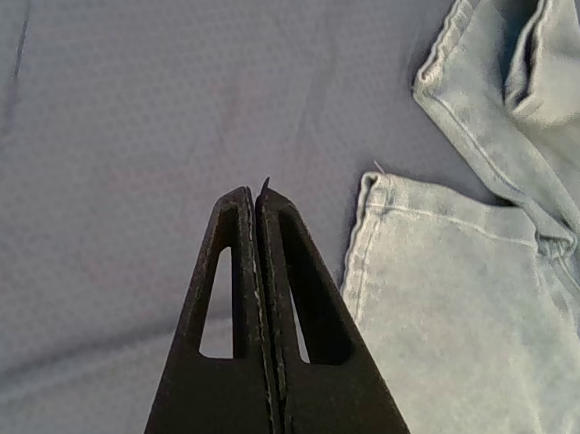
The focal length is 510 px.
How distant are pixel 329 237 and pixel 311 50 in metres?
0.124

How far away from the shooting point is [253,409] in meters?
0.076

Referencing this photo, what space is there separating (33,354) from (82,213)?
0.082 meters

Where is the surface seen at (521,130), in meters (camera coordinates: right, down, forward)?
(0.176, -0.067, 0.427)

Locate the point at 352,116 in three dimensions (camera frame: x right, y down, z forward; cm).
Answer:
(4.1, -6.9, 36.0)

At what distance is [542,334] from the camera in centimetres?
45.6

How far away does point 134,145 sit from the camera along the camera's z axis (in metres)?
0.283

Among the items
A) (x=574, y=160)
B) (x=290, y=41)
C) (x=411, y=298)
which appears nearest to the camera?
(x=290, y=41)

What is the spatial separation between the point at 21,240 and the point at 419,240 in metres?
0.270

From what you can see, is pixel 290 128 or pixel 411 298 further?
pixel 411 298

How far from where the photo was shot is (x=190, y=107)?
11.75 inches

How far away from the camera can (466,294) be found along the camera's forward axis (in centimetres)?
41.3

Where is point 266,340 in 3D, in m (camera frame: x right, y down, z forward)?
(-0.004, 0.022, 0.089)

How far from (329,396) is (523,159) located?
15.51 inches

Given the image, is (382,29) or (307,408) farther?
(382,29)

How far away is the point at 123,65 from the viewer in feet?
0.910

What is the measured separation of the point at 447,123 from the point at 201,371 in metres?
0.355

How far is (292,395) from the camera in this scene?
0.078 metres

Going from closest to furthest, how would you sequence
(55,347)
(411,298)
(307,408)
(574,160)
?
(307,408) < (55,347) < (411,298) < (574,160)

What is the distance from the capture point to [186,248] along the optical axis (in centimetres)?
30.3

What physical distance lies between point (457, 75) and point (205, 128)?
20.2cm

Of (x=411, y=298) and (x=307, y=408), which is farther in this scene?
(x=411, y=298)

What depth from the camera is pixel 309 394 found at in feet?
0.257
